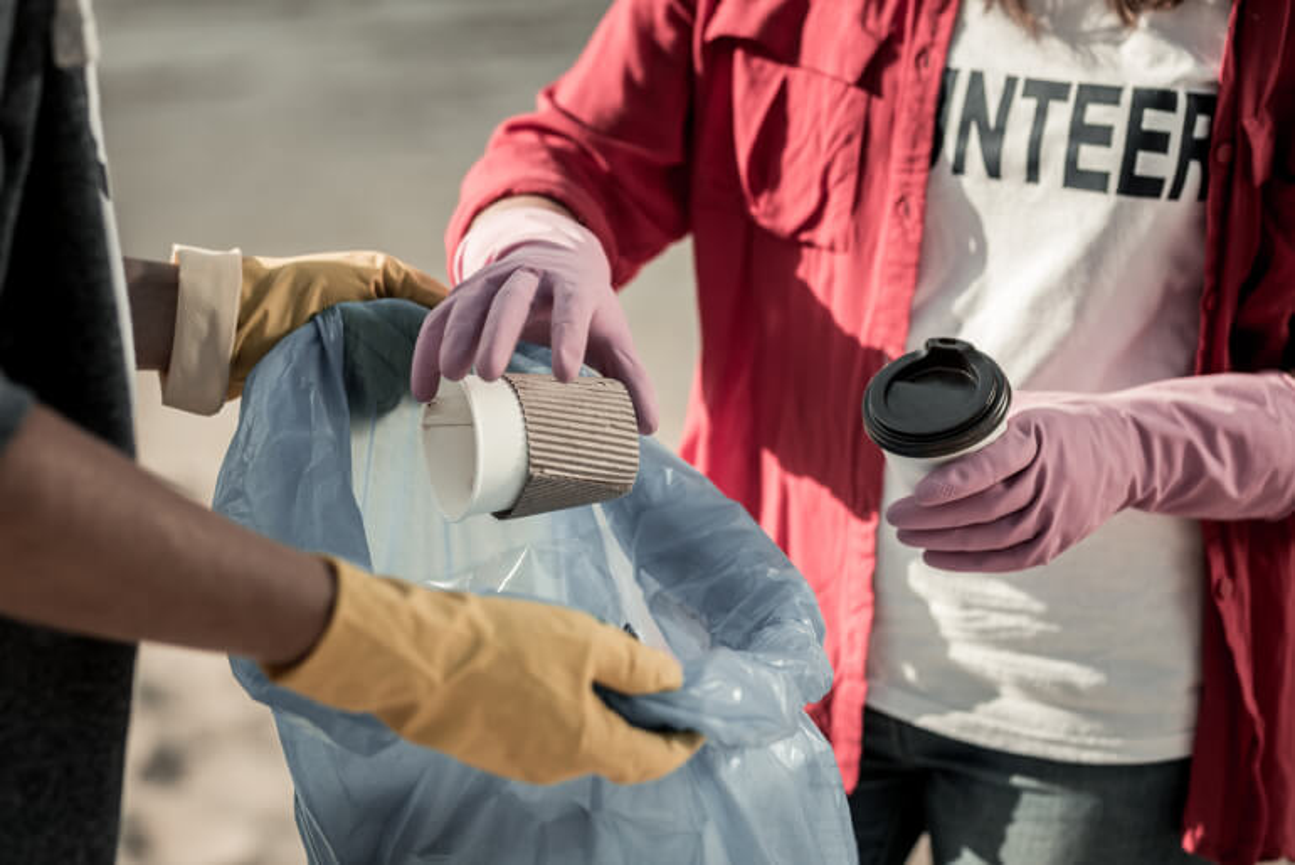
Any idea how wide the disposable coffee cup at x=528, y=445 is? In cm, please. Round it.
8 centimetres
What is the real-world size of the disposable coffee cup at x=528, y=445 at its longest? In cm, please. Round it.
12 centimetres
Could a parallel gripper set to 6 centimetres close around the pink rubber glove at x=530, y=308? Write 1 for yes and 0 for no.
0
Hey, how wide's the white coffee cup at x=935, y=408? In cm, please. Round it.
8 centimetres
